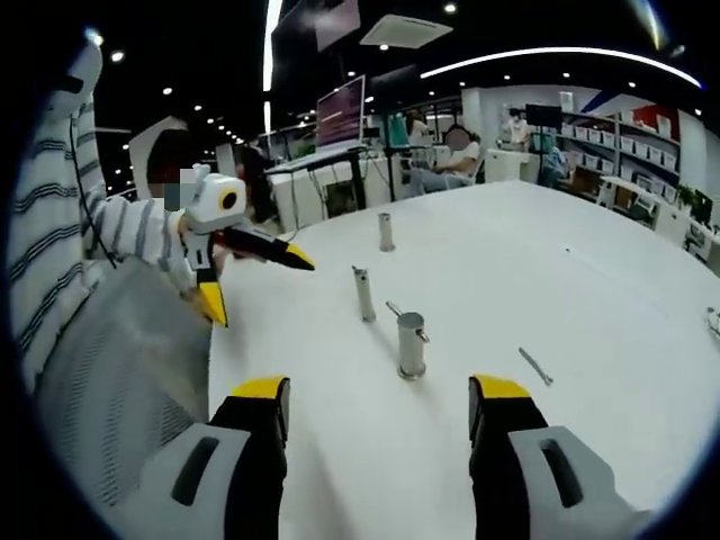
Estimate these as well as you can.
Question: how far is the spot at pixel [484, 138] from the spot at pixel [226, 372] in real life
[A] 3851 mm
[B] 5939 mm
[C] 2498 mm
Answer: [B] 5939 mm

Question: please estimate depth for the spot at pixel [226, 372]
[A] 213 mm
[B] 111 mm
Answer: [A] 213 mm

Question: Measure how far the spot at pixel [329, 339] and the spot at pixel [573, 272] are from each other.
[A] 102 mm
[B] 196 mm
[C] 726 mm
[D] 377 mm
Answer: [D] 377 mm

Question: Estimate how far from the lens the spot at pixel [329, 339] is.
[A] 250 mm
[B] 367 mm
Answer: [A] 250 mm

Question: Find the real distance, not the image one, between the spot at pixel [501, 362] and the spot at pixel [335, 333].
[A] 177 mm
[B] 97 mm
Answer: [A] 177 mm

